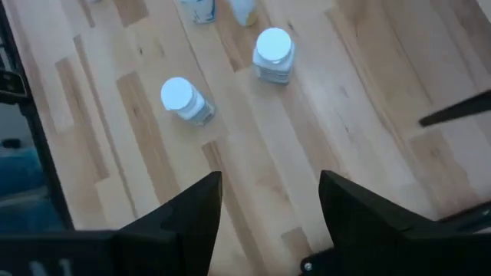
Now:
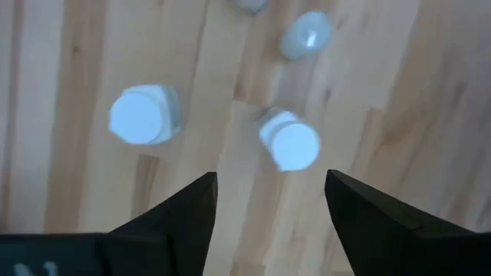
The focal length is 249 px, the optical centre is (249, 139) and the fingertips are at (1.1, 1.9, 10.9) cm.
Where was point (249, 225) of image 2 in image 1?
[309, 148]
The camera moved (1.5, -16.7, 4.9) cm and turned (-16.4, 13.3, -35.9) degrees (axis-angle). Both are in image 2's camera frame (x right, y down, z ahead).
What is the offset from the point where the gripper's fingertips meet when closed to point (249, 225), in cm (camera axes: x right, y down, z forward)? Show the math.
In image 1: (309, 148)
Lens distortion: small
With the camera's turn undone = (309, 148) rotated by (16.4, -13.3, 35.9) degrees = (259, 97)
Parallax in y = 97 - 225 = -128 px
Pixels from centre = 97 - 139 = -42 px
Depth = (focal length × move down - pixels from centre × move ahead) / parallax = (249 × (-16.7) - (-42) × 4.9) / (-128) = (-4158.3 - (-205.8)) / (-128) = -3952.5 / (-128) = 30.9 cm
Right of the camera = (x - centre x) × depth / focal length = (249 - 249) × 30.9 / 249 = 0.0 cm
Down from the camera = (y - centre y) × depth / focal length = (225 - 139) × 30.9 / 249 = 10.7 cm
From the fingertips = (right, down, depth) - fingertips = (0.0, 10.7, 30.9) - (1.1, 1.9, 10.9) = (-1.1, 8.8, 20.0) cm
Between the fingers? no
